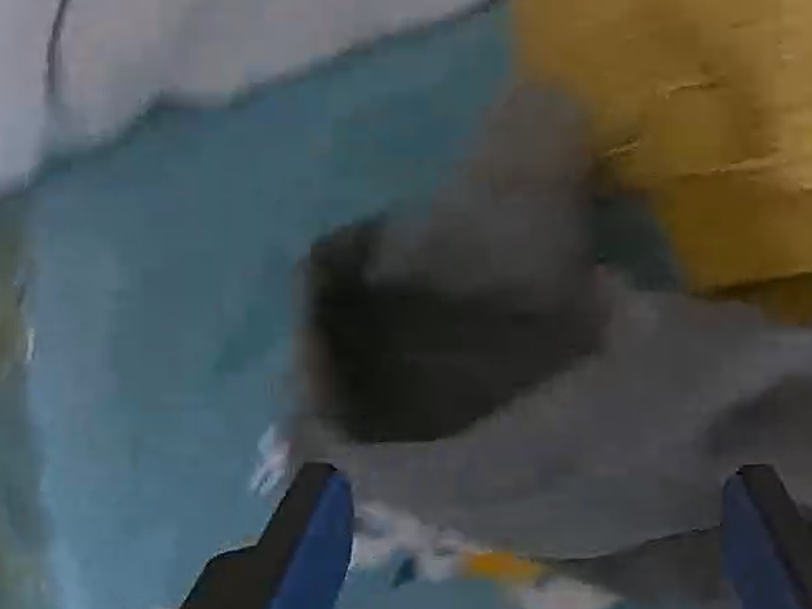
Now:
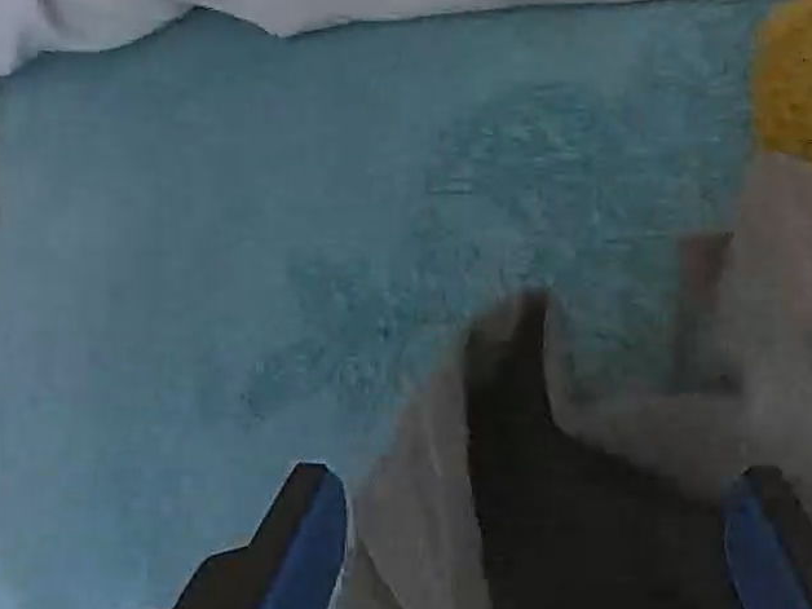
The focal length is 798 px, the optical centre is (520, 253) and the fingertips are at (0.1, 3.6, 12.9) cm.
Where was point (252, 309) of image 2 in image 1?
[227, 296]
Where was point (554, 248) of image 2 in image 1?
[404, 198]
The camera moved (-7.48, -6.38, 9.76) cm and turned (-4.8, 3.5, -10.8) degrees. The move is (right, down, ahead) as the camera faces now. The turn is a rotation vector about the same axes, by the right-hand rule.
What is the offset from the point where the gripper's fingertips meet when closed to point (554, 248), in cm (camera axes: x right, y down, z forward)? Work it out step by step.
Same point in image 1: (404, 198)
Lens distortion: small
With the camera's turn undone = (404, 198) rotated by (4.8, -3.5, 10.8) degrees = (372, 104)
Parallax in x = 372 - 554 = -182 px
Pixels from centre = 372 - 520 = -148 px
Depth = (focal length * move right - pixels from centre * move ahead) / parallax = (798 * (-7.48) - (-148) * 9.76) / (-182) = (-5969.04 - (-1444.48)) / (-182) = -4524.56 / (-182) = 24.9 cm
Right of the camera = (x - centre x) * depth / focal length = (554 - 520) * 24.9 / 798 = 1.1 cm
Down from the camera = (y - centre y) * depth / focal length = (248 - 253) * 24.9 / 798 = -0.2 cm
From the fingertips = (right, down, depth) - fingertips = (1.1, -0.2, 24.9) - (0.1, 3.6, 12.9) = (1.0, -3.8, 12.0) cm
If I closed now, would that point be between the fingertips? no
